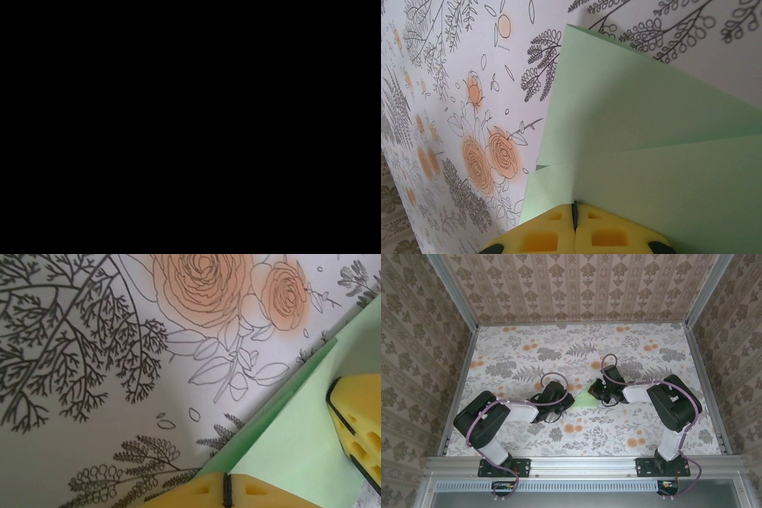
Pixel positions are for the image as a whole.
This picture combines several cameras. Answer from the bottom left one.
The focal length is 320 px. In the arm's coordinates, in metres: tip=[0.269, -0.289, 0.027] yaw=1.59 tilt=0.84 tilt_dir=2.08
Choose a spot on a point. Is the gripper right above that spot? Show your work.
Point: at (301, 446)
Going straight down, the gripper lands at: (199, 477)
Error right in the picture ≈ 0.054 m
Error up in the picture ≈ -0.002 m
Picture right, in the arm's axes = (cos(yaw), sin(yaw)) = (cos(1.59), sin(1.59)) = (-0.019, 1.000)
Picture up, in the arm's axes = (-sin(yaw), cos(yaw)) = (-1.000, -0.019)
Move = error right × picture right + error up × picture up = 0.054 × (-0.019, 1.000) + (-0.002) × (-1.000, -0.019) = (0.001, 0.054) m
New position = tip + move = (0.269, -0.289) + (0.001, 0.054) = (0.270, -0.235) m
Distance to move = √(0.001² + 0.054²) = 0.054 m
Lined up (within 0.02 m)? 0.054 ≥ 0.02, so no
